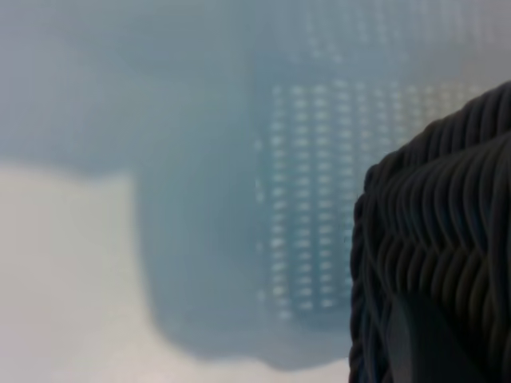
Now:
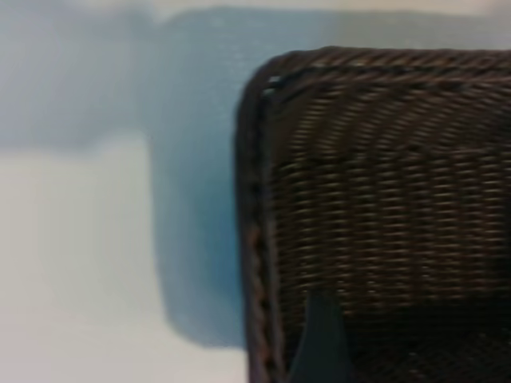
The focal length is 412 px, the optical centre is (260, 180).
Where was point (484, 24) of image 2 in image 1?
out of view
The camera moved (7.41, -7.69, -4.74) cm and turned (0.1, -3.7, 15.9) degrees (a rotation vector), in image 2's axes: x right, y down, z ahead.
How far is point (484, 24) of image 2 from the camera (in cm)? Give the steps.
Same point in image 1: out of view, so can't triangulate
Depth ≈ 20.6 cm
